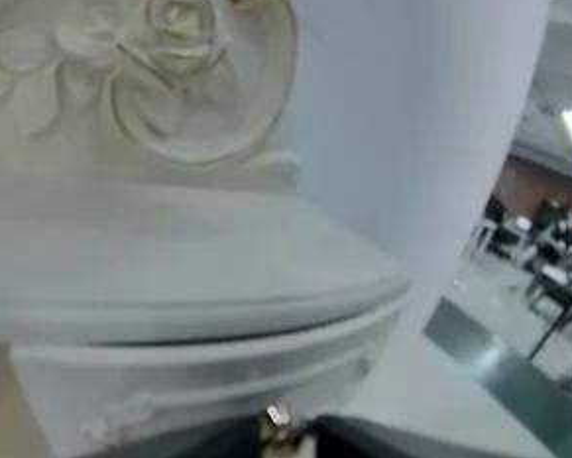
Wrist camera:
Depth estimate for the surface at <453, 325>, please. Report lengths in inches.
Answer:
94.9 inches
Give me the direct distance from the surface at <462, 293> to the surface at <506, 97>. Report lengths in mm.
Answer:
3367 millimeters
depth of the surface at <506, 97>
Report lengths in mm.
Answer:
417 millimeters
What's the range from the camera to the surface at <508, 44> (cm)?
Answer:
36.9 centimeters
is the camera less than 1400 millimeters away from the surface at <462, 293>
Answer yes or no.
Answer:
no
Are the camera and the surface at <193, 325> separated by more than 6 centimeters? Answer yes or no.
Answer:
yes
